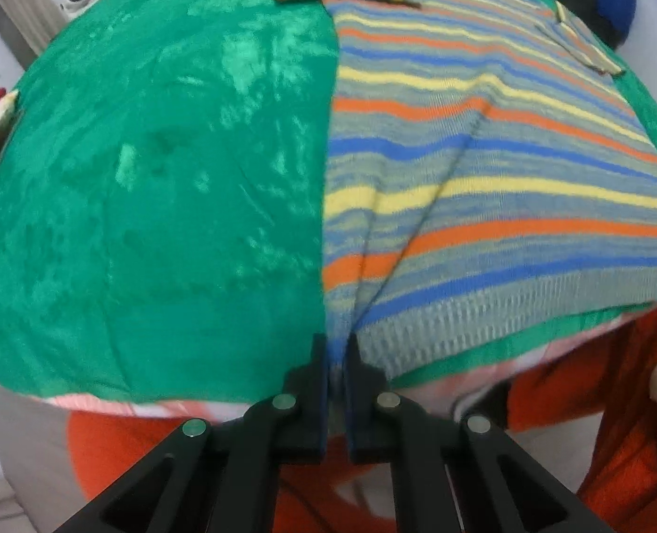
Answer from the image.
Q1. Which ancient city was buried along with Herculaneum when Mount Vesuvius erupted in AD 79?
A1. Pompeii

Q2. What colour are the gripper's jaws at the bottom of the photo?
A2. Black

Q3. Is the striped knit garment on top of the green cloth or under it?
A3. On

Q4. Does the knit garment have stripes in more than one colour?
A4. Yes, its stripes come in several colours.

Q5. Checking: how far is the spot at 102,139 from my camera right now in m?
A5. ~0.155 metres.

